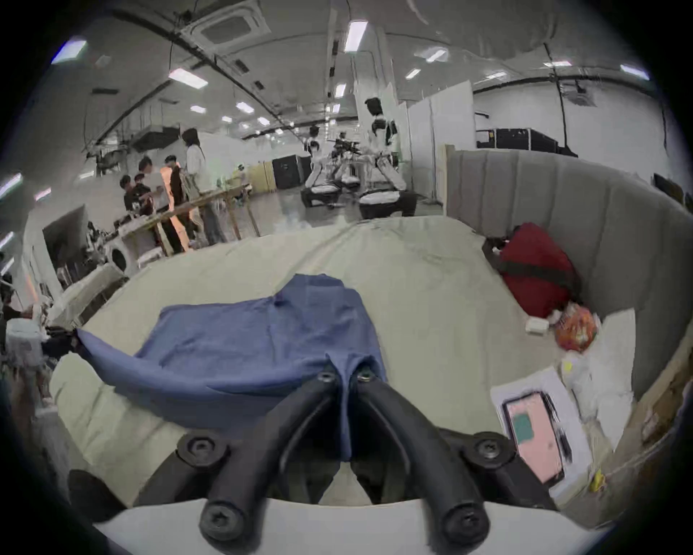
Depth to the spot at x=377, y=209, please.
Answer:
230.1 cm from the camera.
Tell me: the spot at x=322, y=201 or the spot at x=283, y=382, which is nearer the camera?
Answer:
Looks like the spot at x=283, y=382.
how far is the spot at x=274, y=317 from the spot at x=377, y=209 in real life
Answer:
I'd say 213.7 cm.
which one is more distant the spot at x=381, y=247 or the spot at x=274, y=317
Answer:
The spot at x=381, y=247 lies farther out.
